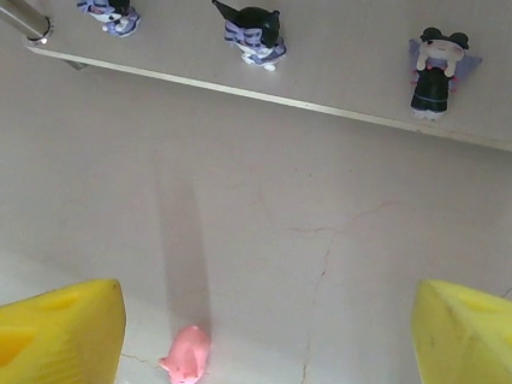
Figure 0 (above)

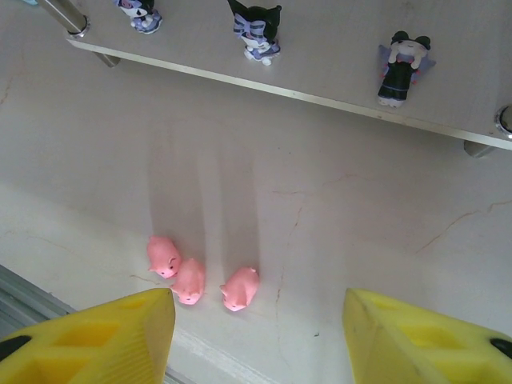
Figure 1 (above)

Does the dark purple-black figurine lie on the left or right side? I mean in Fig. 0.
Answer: Right.
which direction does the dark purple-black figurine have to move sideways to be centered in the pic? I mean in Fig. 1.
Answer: Right.
